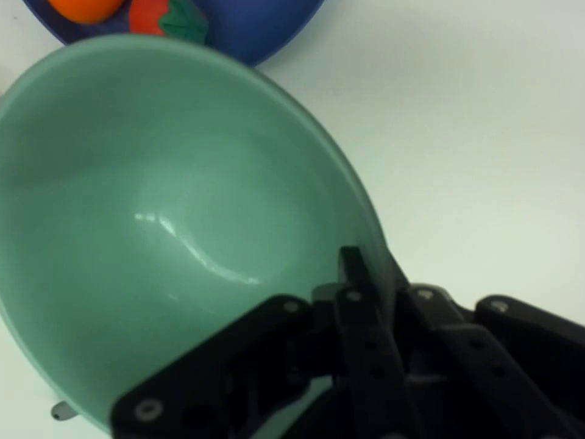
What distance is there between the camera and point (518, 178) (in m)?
0.37

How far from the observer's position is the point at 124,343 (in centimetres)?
21.2

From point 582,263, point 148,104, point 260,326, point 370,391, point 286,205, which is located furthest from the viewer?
point 582,263

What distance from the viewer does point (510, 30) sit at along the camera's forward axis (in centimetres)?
33.7

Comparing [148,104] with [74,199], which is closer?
[148,104]

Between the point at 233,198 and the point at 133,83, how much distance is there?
71 millimetres

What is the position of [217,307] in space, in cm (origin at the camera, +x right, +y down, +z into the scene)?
(-3.8, 4.5, 22.5)

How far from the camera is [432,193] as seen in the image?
37.7 centimetres

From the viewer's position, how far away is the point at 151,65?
0.475 ft

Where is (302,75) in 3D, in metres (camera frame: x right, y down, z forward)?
(0.008, -0.113, 0.352)

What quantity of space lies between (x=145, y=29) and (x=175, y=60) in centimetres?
18.6

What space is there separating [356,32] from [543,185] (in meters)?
0.20

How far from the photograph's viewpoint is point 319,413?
8.7cm

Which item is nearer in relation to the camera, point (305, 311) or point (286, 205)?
point (305, 311)

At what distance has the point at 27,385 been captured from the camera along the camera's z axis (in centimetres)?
46.3

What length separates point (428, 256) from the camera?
395mm

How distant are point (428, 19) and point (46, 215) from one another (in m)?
0.29

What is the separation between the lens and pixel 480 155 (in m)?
0.37

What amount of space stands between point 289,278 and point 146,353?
0.258ft

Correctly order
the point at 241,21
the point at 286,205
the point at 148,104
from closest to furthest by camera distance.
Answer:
the point at 148,104 < the point at 286,205 < the point at 241,21

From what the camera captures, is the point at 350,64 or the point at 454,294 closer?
the point at 350,64

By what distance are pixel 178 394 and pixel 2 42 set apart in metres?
0.38

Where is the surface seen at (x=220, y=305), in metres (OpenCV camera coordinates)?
(-0.036, 0.043, 0.225)
